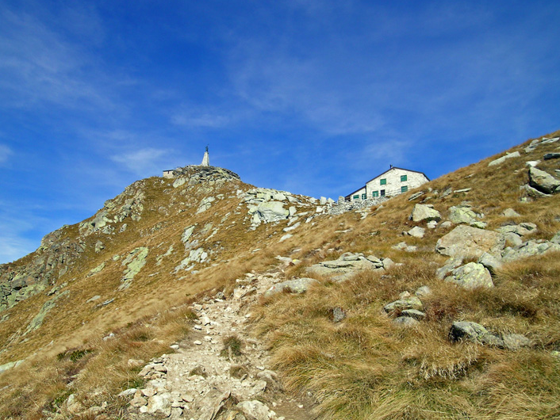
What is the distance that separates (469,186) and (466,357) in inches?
893

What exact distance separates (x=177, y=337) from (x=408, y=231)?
1633 cm

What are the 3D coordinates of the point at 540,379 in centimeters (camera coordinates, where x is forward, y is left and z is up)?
(479, -462, -301)

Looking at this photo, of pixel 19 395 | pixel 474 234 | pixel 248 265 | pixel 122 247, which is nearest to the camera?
pixel 19 395

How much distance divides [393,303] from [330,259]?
28.9ft

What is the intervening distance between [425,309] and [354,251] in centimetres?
982

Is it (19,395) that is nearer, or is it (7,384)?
(19,395)

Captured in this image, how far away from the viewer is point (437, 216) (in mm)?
19886

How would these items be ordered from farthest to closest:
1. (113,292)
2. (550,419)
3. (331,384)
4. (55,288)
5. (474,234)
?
(55,288) → (113,292) → (474,234) → (331,384) → (550,419)

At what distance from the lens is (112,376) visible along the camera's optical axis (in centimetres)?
770

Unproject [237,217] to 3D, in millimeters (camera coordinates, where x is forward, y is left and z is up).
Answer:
(47184, 7169, -1365)

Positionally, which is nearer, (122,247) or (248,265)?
(248,265)

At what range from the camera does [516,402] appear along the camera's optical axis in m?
4.52

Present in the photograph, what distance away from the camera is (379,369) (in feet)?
21.0

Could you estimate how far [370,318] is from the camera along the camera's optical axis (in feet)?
29.7

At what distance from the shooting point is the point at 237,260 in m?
28.8

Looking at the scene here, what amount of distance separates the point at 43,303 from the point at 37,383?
50535 millimetres

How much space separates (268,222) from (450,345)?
3694 cm

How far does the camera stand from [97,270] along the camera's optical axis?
52646 mm

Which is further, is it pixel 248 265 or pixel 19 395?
pixel 248 265

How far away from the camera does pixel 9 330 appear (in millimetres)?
44405

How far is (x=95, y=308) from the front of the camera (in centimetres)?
3713

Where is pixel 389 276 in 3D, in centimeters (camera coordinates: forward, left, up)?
(1202, -479, -292)
